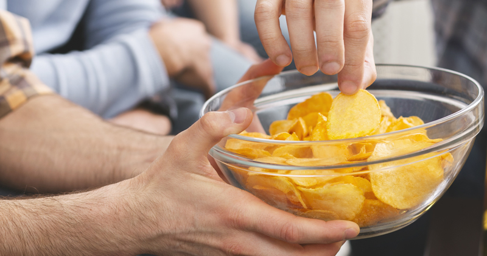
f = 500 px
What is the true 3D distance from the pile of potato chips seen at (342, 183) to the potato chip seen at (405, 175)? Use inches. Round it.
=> around 2 inches
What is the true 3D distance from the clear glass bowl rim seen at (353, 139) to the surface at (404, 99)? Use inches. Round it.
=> around 8 inches
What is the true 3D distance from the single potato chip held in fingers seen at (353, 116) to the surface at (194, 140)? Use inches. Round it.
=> around 5 inches
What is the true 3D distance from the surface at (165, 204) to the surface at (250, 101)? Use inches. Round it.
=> around 7 inches
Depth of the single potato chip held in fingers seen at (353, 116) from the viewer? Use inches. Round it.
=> around 16 inches
